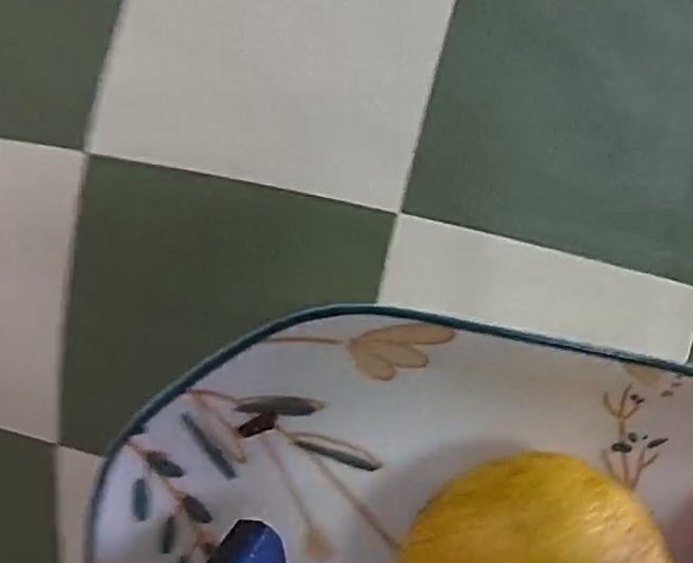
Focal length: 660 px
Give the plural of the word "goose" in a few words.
The plural is "geese".
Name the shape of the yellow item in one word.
Round
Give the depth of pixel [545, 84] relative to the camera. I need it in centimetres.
14.2
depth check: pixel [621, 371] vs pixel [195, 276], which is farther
pixel [195, 276]
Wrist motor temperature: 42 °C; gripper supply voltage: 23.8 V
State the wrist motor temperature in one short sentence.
The wrist motor temperature is 42 °C.
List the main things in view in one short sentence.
A dish with a plant pattern holds a round yellow item and a partly visible blue object, all on a checkered surface.
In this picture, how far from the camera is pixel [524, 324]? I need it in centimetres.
14.9
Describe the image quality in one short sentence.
The image is slightly soft and evenly but dimly lit.
